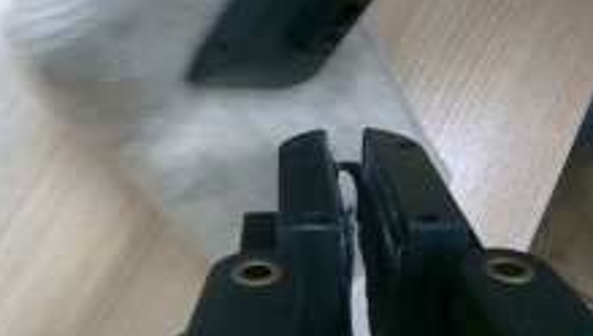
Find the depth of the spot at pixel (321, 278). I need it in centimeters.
6.6 centimeters
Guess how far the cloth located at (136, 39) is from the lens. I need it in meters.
0.129 meters
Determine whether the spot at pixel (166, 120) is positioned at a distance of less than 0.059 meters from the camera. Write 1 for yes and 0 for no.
0
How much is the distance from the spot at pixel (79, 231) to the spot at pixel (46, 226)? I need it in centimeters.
0.7 centimeters
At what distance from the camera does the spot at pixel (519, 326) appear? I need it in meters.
0.056 meters
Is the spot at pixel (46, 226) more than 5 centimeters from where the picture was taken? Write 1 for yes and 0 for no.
1
